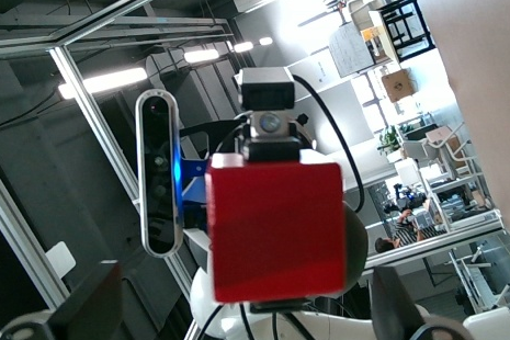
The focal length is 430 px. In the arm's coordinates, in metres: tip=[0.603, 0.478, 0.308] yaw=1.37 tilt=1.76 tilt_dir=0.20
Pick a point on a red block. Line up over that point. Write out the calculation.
Red block: pixel (274, 212)
Spot straight below the gripper: (251, 274)
Error right in the picture ~ -0.011 m (as if seen from straight overhead; perspective puts the point's pixel right of the landing spot)
Error up in the picture ~ -0.017 m (as if seen from straight overhead; perspective puts the point's pixel above the landing spot)
Picture right, in the arm's axes = (cos(yaw), sin(yaw)) = (cos(1.37), sin(1.37)) = (0.199, 0.980)
Picture up, in the arm's axes = (-sin(yaw), cos(yaw)) = (-0.980, 0.199)
Move = error right * picture right + error up * picture up = -0.011 * (0.199, 0.980) + (-0.017) * (-0.980, 0.199) = (0.014, -0.014) m
Goal = tip + move = (0.603, 0.478) + (0.014, -0.014) = (0.617, 0.464) m
Length of the move = sqrt(0.014**2 + (-0.014)**2) = 0.01980 m
Lined up to begin with (within 0.02 m)? 0.01980 < 0.02, so yes
